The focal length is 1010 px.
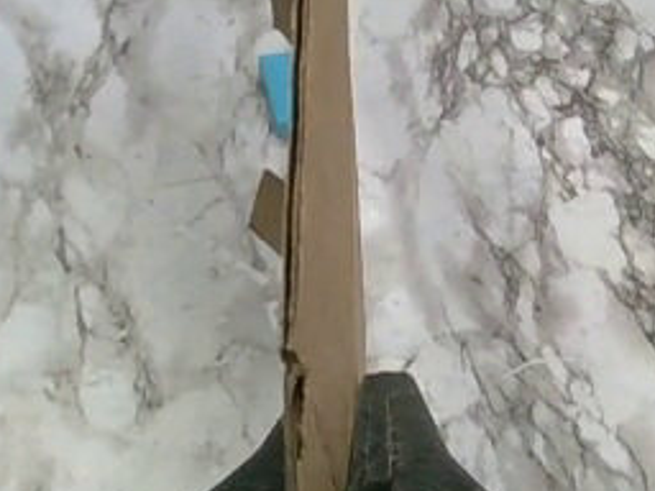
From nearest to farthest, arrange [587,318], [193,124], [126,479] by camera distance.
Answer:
[126,479], [587,318], [193,124]

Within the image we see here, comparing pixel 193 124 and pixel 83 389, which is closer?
pixel 83 389

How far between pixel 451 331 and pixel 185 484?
15.6 centimetres

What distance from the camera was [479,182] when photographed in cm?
58.5

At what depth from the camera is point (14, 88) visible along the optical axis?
2.043ft

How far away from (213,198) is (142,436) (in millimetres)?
148

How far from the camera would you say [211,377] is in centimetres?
50.8

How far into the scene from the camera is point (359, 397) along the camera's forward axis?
13.0 cm

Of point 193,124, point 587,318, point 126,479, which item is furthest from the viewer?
point 193,124

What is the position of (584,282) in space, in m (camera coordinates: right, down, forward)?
(0.141, 0.020, 0.544)

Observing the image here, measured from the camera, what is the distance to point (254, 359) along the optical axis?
20.24 inches

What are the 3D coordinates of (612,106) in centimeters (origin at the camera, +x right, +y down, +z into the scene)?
(18.0, -8.8, 62.4)

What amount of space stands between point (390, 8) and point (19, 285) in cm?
30.2

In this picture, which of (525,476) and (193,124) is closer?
(525,476)

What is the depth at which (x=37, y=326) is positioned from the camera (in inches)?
20.63

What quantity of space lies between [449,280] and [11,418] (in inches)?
9.14

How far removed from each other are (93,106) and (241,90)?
89 millimetres

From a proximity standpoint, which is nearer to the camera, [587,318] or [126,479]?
[126,479]

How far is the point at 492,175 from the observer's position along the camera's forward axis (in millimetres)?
589

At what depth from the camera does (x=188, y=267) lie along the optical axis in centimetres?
54.7

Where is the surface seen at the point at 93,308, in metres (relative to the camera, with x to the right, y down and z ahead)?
(-0.120, 0.033, 0.531)

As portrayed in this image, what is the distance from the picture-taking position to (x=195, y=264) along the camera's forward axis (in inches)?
21.59

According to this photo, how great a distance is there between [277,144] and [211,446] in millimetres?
195
